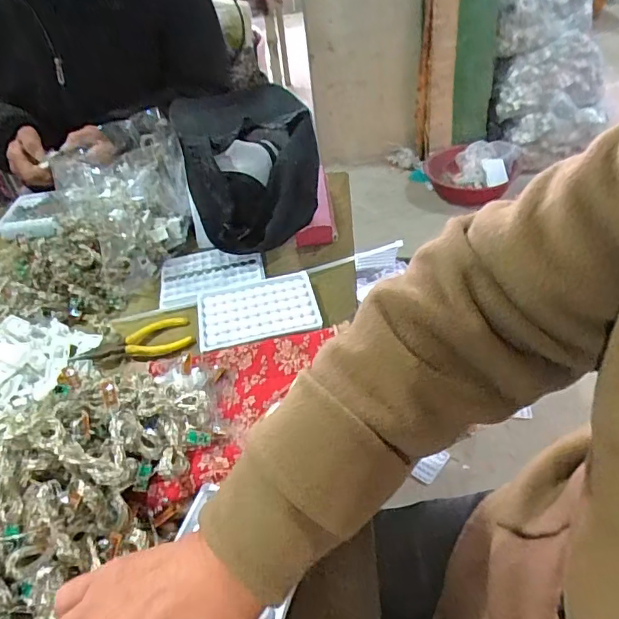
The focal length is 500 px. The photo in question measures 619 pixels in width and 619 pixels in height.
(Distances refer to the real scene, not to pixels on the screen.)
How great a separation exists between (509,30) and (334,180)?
4.086 ft

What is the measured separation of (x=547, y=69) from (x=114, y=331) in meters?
1.762

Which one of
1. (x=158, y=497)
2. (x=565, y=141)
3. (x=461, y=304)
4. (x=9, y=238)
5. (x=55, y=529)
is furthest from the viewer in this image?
(x=565, y=141)

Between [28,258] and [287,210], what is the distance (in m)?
0.325

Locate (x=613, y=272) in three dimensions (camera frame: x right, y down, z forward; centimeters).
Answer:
(14.5, -1.8, 23.9)

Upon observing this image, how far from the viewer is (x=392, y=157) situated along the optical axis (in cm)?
214.6

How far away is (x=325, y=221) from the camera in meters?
0.625

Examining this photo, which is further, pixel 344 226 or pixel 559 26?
pixel 559 26

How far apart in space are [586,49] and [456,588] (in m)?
1.826

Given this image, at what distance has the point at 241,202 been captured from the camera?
58.2cm

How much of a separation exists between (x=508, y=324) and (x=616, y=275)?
0.190ft

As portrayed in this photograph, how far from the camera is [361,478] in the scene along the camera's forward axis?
263 mm

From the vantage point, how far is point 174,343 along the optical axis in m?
0.540

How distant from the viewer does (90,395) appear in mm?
460

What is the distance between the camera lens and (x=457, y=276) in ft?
0.917

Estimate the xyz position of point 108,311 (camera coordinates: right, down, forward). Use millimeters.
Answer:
(-239, 2, 593)

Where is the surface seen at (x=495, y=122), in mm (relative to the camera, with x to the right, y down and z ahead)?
(731, -736, 1966)

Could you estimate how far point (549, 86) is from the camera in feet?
5.730

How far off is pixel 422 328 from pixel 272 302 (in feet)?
0.947

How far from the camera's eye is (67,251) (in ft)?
1.972

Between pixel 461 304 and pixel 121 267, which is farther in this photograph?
pixel 121 267

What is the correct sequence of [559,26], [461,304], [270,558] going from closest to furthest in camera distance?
[270,558], [461,304], [559,26]

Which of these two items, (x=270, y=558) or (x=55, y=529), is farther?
(x=55, y=529)
